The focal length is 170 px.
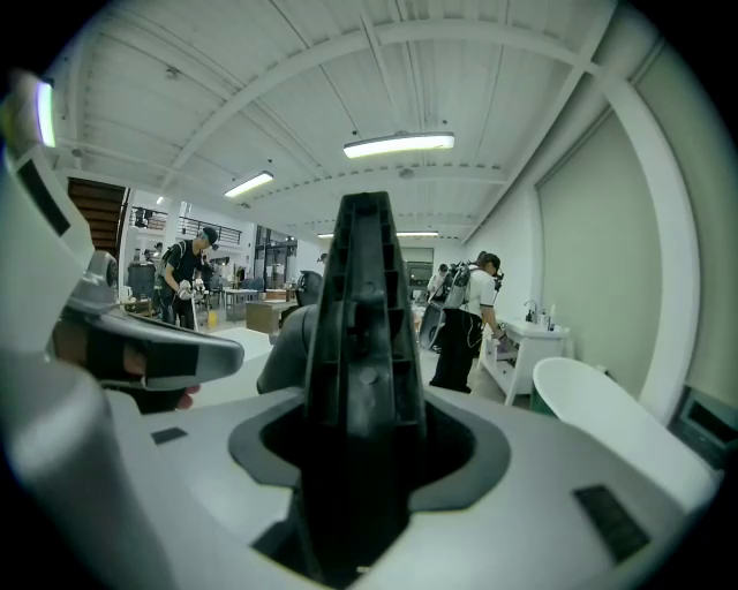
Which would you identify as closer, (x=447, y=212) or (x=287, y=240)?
(x=447, y=212)

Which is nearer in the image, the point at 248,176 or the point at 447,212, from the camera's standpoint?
the point at 248,176

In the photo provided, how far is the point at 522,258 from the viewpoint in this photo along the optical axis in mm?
1928

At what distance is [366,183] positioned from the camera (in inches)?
102.21

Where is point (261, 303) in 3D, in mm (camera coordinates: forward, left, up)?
(2086, 1440, -95)

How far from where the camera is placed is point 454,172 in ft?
6.92

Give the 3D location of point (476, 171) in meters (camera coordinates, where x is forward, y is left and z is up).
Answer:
(2.016, -1.578, 1.862)

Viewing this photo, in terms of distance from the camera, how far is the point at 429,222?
4.16 metres

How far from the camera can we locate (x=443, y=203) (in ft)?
11.19

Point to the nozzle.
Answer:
[364,347]

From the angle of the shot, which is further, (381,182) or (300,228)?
(300,228)

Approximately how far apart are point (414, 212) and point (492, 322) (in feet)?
12.01

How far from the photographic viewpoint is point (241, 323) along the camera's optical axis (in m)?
3.65

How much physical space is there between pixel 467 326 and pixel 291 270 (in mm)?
4631

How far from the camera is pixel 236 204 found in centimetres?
330.6

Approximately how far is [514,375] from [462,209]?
3.70 metres

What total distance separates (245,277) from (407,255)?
4.86m

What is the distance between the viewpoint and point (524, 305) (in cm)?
182.3
